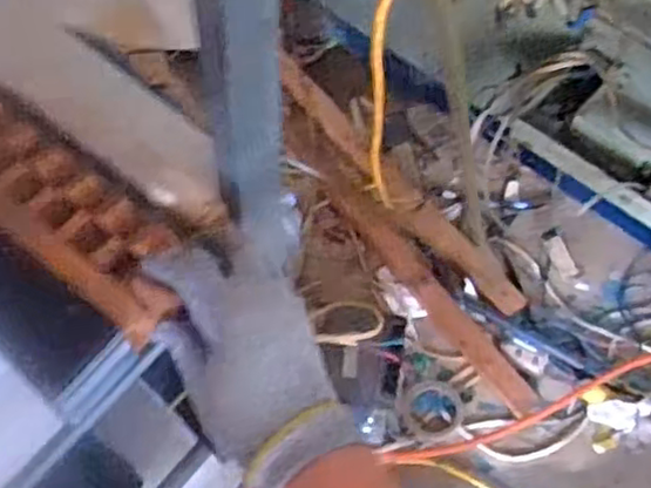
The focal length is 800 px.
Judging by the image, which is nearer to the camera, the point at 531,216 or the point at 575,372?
the point at 575,372

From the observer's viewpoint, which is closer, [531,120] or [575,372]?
[531,120]

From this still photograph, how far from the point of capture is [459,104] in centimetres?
147.4

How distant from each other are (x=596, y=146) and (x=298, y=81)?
682mm

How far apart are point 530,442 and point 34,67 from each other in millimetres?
1043

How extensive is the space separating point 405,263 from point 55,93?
91.8cm

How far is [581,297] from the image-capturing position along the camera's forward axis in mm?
1470

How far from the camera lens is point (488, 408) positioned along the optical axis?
4.302 feet

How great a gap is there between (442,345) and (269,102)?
100.7 cm

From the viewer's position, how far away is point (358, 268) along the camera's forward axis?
57.40 inches

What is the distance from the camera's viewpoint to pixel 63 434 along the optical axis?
1.497 ft

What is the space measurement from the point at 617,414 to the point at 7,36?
3.638 ft

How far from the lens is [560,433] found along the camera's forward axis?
1330 millimetres

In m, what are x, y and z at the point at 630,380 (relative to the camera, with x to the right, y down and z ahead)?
(0.522, 0.233, 1.391)

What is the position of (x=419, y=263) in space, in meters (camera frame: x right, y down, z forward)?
(0.164, 0.033, 1.405)

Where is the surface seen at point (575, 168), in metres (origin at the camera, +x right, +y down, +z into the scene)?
(0.372, -0.113, 1.189)

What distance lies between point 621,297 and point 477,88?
1.497ft

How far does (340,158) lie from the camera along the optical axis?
155.8cm

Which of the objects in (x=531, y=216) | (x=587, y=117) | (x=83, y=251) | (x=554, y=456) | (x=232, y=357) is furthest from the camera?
(x=531, y=216)

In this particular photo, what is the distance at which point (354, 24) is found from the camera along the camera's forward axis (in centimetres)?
155.2

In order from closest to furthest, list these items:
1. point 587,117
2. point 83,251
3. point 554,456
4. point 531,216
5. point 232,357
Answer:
1. point 232,357
2. point 83,251
3. point 587,117
4. point 554,456
5. point 531,216

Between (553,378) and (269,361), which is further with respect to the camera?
(553,378)

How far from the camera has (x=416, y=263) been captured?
1405 mm
